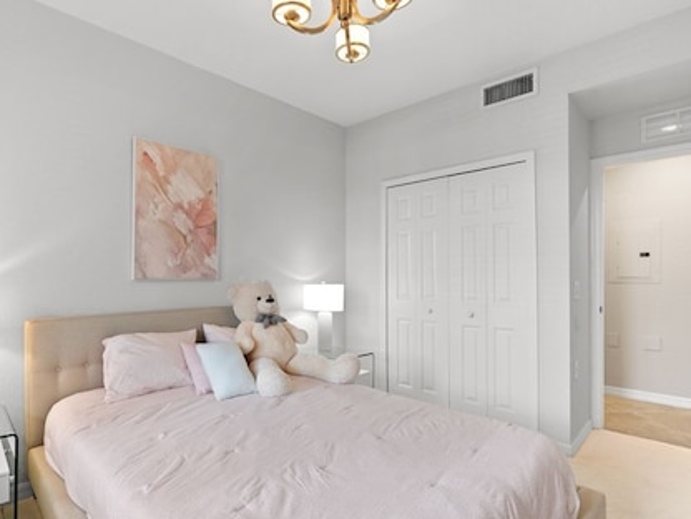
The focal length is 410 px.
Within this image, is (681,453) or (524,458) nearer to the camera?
(524,458)

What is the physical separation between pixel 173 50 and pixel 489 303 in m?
2.98

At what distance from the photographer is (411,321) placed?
380 centimetres

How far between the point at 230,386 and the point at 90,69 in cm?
211

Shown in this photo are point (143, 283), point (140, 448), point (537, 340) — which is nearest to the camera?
point (140, 448)

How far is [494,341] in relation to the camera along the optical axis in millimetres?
3318

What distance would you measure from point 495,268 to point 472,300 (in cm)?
32

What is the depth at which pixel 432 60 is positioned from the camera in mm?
3079

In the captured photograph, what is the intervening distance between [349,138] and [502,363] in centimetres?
260

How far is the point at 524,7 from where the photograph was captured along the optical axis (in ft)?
8.34

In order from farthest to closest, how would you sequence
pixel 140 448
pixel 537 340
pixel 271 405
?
pixel 537 340
pixel 271 405
pixel 140 448

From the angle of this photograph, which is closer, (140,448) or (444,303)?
(140,448)

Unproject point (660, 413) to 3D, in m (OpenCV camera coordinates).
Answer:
(2.83, 1.41, 3.98)

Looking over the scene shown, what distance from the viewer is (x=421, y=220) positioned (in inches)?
149

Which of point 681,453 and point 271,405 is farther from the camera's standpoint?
point 681,453

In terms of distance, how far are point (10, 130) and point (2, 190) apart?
1.10 ft

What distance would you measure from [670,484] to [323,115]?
376 centimetres

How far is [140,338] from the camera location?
229 cm

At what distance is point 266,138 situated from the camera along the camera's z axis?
11.4 ft

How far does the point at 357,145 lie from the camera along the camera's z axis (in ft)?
13.9

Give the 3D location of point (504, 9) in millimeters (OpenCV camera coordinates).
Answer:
(902, -1450, 2543)

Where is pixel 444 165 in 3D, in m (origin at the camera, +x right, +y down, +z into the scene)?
(0.82, -0.80, 3.65)

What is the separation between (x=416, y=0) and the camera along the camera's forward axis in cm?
242
